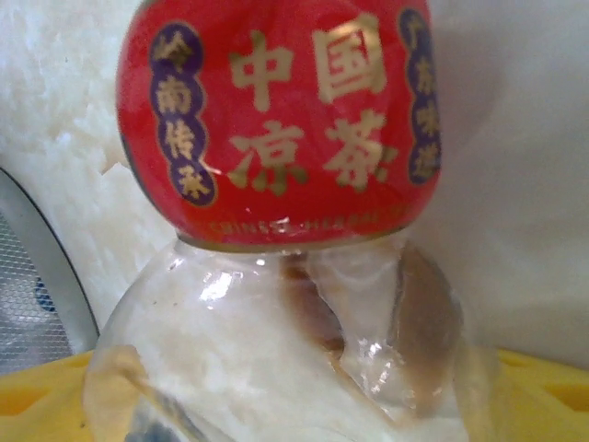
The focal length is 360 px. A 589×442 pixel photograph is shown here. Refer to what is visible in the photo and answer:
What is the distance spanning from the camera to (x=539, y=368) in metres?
0.07

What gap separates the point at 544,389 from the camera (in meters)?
0.07

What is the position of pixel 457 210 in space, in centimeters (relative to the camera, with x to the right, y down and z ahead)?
(3.7, -0.3, 8.2)

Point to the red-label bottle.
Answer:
(275,138)

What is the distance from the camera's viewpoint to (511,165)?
0.07m

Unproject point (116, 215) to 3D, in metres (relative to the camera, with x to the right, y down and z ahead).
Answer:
(-0.085, -0.005, 0.171)

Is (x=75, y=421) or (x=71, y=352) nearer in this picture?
(x=75, y=421)

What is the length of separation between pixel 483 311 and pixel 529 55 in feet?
0.18

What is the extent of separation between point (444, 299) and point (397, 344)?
0.02 meters

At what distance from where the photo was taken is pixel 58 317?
21.0 cm

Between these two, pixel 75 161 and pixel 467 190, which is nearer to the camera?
pixel 467 190

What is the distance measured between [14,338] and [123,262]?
7.8 cm

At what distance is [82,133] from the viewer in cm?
16.6

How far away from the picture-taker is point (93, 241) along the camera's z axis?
0.19m

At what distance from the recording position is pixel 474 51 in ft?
0.23

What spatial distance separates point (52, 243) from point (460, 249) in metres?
0.23

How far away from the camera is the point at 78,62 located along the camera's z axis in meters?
0.15
